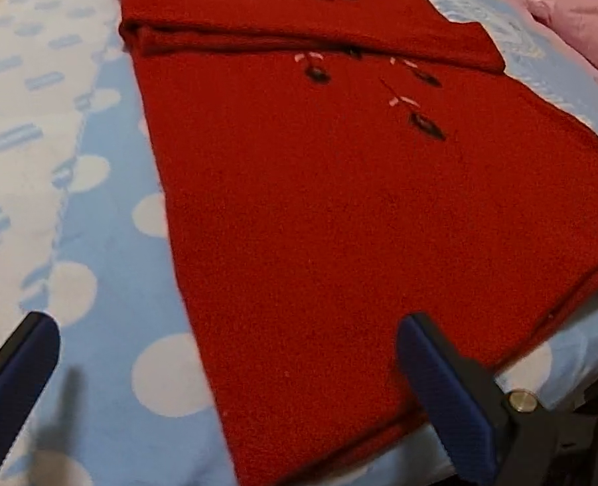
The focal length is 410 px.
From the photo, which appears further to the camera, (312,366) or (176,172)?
(176,172)

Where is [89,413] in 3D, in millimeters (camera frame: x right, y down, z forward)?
(-62, 55, 107)

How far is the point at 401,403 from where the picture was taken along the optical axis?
11.8 cm

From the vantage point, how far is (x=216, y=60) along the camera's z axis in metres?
0.260

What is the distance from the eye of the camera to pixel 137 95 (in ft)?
0.747

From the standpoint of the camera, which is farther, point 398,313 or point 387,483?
point 398,313

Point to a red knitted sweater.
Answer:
[342,172]

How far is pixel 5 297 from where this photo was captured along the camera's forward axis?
12.3 centimetres

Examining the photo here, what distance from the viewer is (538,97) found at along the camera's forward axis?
32.9 cm

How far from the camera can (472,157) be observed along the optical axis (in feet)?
0.736

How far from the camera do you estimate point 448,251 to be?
0.169 meters

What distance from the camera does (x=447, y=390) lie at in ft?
0.287

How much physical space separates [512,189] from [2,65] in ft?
1.194

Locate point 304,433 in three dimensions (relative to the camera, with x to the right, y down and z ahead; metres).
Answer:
(0.004, 0.054, 0.106)

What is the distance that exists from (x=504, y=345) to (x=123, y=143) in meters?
0.202

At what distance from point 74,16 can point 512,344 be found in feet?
1.367

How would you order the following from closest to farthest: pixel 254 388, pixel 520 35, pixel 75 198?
pixel 254 388 < pixel 75 198 < pixel 520 35

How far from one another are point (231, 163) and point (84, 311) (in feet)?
0.312
